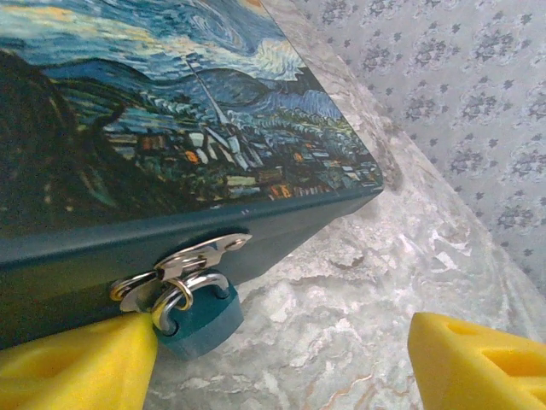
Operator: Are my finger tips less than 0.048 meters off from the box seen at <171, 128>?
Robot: No.
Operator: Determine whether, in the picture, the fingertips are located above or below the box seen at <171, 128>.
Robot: Below.
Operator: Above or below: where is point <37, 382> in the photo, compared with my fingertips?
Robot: Below.
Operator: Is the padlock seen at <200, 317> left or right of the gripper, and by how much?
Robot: 21 millimeters left.
